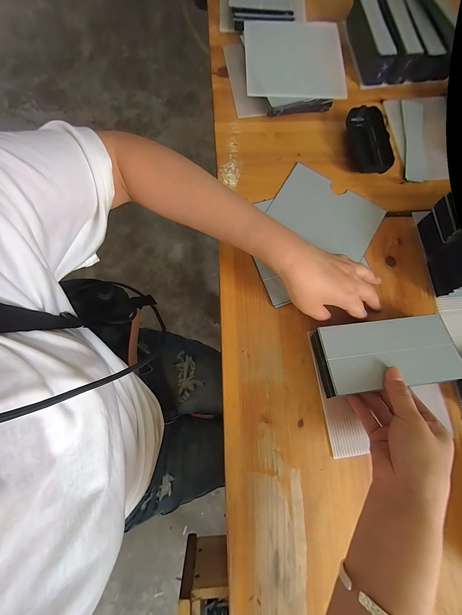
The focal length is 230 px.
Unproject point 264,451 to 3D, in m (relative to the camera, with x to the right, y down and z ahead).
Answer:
(0.040, 0.178, 0.285)

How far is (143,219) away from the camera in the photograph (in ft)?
3.904

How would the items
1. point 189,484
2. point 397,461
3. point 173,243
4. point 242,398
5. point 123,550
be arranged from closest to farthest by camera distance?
point 397,461, point 242,398, point 189,484, point 123,550, point 173,243

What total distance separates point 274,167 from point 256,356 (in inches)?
11.58

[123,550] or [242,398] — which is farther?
[123,550]

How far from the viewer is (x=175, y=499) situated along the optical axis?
0.471m

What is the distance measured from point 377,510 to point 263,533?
136mm

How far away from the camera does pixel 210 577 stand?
327 mm

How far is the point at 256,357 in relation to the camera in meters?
0.309

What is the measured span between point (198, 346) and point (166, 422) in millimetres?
191

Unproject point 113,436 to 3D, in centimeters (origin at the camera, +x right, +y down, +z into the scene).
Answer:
(-11.4, 12.5, 22.1)

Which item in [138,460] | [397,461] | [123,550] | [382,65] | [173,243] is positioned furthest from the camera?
[173,243]

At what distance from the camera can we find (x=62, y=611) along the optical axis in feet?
0.478

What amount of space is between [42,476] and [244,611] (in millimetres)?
270

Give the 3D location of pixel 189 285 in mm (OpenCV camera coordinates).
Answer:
(-208, -102, 1145)

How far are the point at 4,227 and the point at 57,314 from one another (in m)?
0.110

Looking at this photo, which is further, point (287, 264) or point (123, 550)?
point (123, 550)

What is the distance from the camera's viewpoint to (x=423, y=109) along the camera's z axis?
0.406 metres

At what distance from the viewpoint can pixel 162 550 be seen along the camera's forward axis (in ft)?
2.762

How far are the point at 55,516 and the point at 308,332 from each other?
302 mm

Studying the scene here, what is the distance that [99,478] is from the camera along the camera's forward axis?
7.64 inches

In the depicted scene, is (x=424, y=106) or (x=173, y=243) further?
(x=173, y=243)

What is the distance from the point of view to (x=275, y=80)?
379 mm
